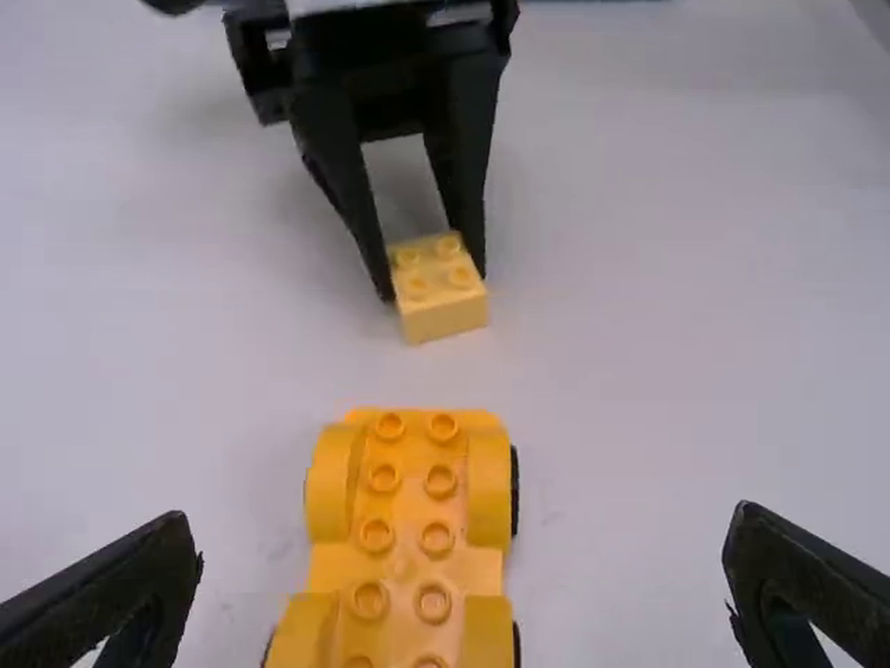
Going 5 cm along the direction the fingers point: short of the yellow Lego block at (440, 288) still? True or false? True
